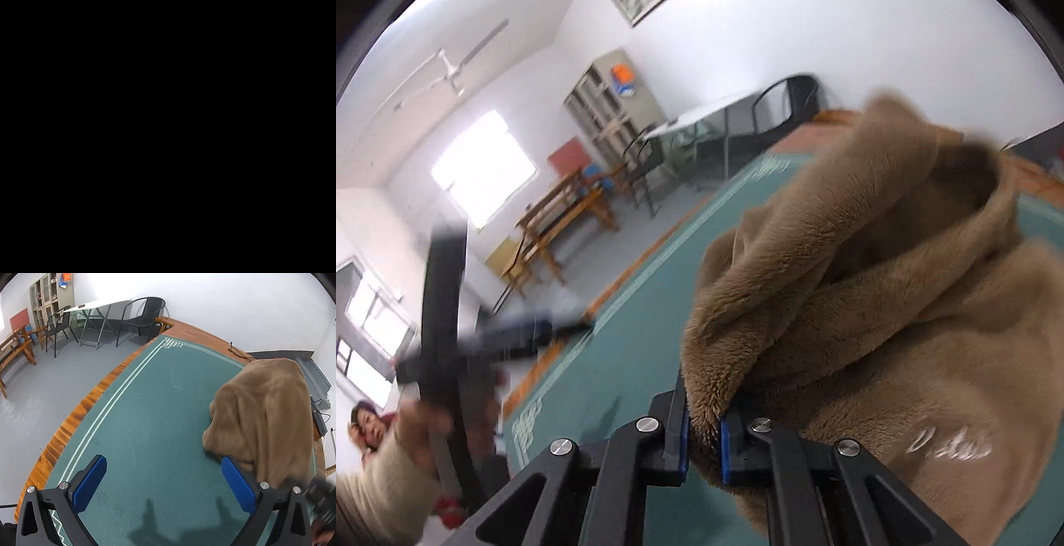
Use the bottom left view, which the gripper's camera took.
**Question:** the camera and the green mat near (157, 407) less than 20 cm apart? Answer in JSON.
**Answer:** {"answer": false}

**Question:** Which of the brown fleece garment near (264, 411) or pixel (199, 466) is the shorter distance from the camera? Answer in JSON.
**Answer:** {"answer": "brown fleece garment near (264, 411)"}

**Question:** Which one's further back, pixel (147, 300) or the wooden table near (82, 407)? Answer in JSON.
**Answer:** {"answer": "pixel (147, 300)"}

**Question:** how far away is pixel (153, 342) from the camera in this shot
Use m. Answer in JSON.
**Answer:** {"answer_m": 0.458}

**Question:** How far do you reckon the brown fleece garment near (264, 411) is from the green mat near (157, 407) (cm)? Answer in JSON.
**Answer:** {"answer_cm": 20.9}

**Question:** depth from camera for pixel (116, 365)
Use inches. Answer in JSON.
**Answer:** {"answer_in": 60.1}

